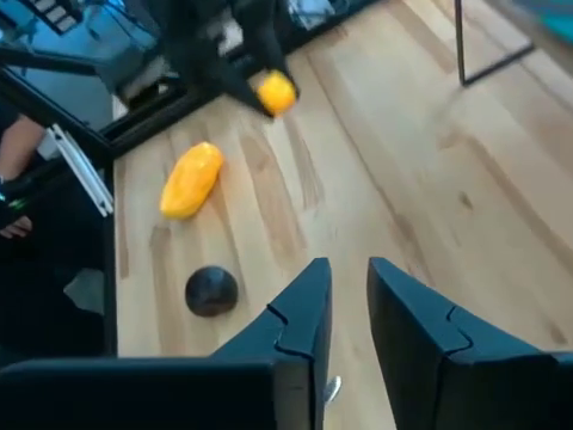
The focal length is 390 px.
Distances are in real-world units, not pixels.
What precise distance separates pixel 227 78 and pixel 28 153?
3.900 ft

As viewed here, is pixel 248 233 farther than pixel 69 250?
No

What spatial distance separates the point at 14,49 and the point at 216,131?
26.9 centimetres

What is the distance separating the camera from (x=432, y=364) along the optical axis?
61 mm

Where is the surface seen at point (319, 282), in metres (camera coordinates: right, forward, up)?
(0.008, 0.087, -0.015)

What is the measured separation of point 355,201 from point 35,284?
4.166 feet

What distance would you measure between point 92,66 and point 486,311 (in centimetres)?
57.9

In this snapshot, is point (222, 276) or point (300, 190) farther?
point (300, 190)

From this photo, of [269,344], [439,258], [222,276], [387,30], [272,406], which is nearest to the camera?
[272,406]

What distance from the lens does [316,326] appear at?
69mm

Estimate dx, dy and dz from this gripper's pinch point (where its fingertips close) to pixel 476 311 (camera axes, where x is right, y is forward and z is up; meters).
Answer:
(0.151, 0.226, -0.068)

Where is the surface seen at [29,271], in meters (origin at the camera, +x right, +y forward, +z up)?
(-0.817, 1.306, -0.181)

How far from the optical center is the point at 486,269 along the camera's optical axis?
1.134 feet

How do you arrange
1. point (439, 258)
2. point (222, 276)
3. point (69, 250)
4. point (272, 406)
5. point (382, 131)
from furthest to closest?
point (69, 250), point (382, 131), point (222, 276), point (439, 258), point (272, 406)

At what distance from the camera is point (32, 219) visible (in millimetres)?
1218

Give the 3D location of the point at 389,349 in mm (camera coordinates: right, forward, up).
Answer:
(23, 84, -30)

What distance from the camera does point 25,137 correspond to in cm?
121.2

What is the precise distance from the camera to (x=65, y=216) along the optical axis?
1.261 meters

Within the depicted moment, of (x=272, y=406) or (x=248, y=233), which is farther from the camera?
(x=248, y=233)

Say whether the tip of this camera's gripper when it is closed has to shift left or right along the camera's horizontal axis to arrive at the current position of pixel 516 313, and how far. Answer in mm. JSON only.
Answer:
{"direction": "right", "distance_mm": 179}

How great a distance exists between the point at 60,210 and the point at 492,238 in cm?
125.5

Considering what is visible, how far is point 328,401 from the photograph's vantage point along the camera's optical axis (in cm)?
35.7

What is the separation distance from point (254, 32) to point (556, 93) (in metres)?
0.327

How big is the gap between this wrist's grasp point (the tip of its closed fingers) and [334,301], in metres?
0.301

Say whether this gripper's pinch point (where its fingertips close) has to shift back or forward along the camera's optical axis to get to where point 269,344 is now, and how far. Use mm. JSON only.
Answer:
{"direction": "back", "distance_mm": 46}

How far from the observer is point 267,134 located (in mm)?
557

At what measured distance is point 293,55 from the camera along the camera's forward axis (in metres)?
0.614
